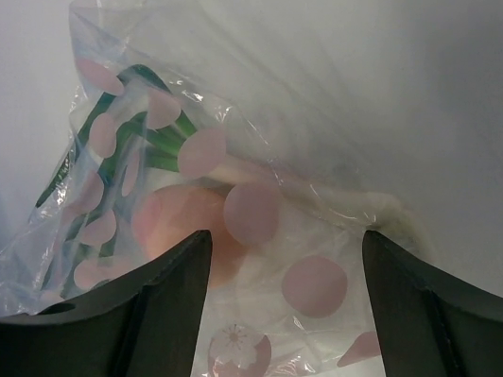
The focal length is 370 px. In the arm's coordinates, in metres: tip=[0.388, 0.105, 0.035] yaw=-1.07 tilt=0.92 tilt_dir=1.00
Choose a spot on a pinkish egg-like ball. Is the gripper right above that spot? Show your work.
Pinkish egg-like ball: pixel (178, 227)
Going straight down, the gripper lands at: (296, 236)
Offset right in the image ≈ -0.049 m
Offset up in the image ≈ 0.002 m
Image right, in the arm's axes = (cos(yaw), sin(yaw)) = (cos(-1.07), sin(-1.07)) = (0.480, -0.877)
Image up, in the arm's axes = (-sin(yaw), cos(yaw)) = (0.877, 0.480)
Move = offset right · image right + offset up · image up = -0.049 · (0.480, -0.877) + 0.002 · (0.877, 0.480) = (-0.022, 0.044) m
New position = tip + move = (0.388, 0.105) + (-0.022, 0.044) = (0.366, 0.149) m
Length of the move = √((-0.022)² + 0.044²) = 0.049 m
Lined up (within 0.02 m)? 0.049 ≥ 0.02, so no
